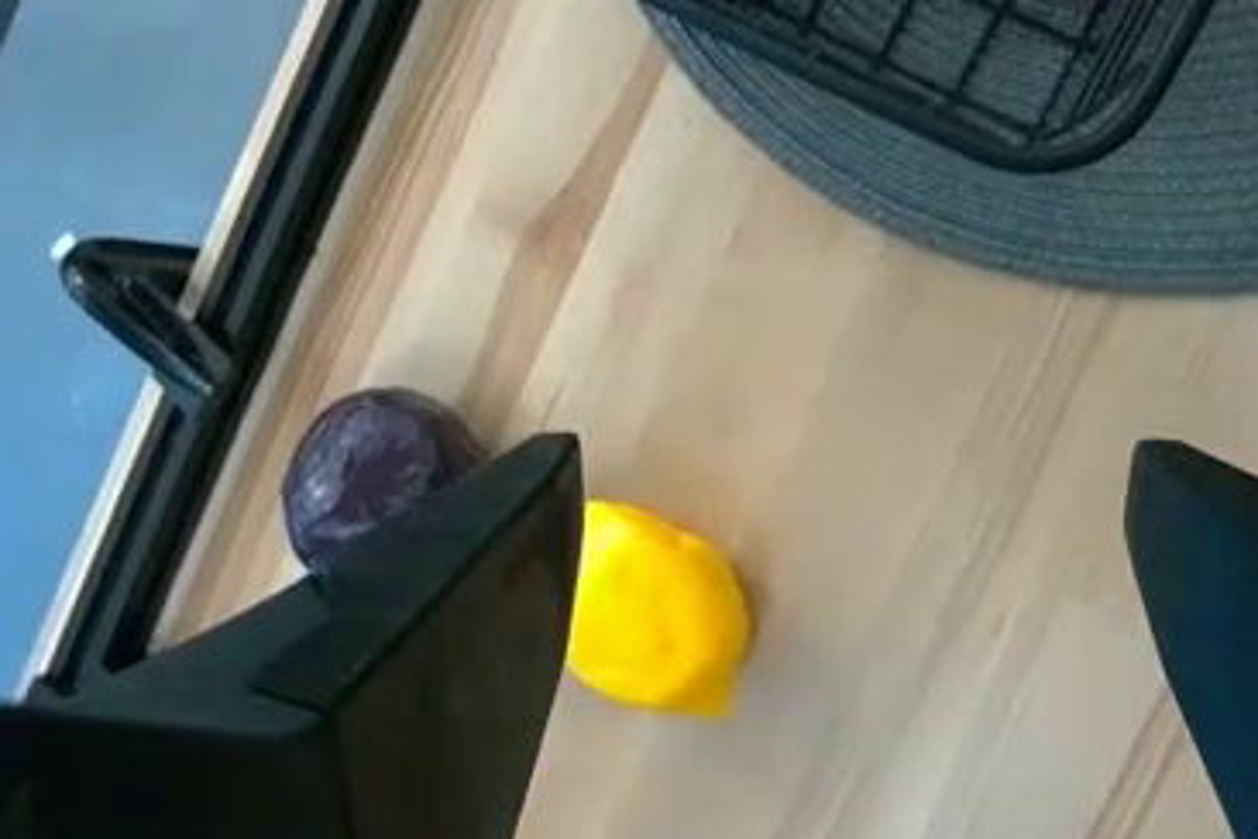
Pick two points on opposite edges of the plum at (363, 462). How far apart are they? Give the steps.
Real size ≈ 5.5 cm
Edges: (283, 520), (443, 407)
Size in the image = √((443 - 283)² + (520 - 407)²) = 196 px
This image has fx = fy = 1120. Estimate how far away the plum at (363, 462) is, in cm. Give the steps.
Depth = focal length × real size / size in the image = 1120 × 5.5 / 196 = 31.4 cm
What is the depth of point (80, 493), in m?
1.514
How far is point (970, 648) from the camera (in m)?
0.317
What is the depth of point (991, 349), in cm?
32.1
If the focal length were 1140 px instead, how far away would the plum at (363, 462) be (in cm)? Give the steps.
Depth = focal length × real size / size in the image = 1140 × 5.5 / 196 = 32.0 cm
